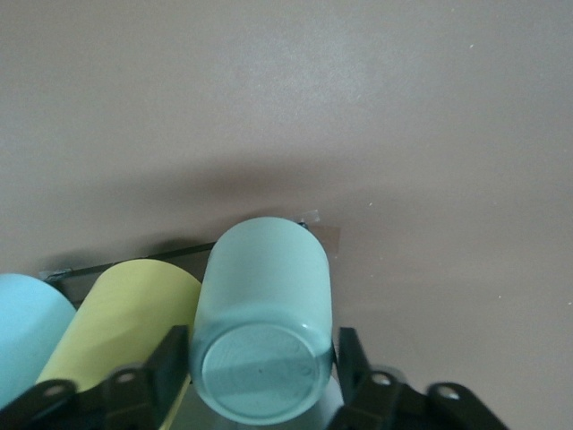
State the distance between the gripper fingertips and the mint cup at (264,296). Report lengths in m. A rough figure will do. Just the number. 0.04
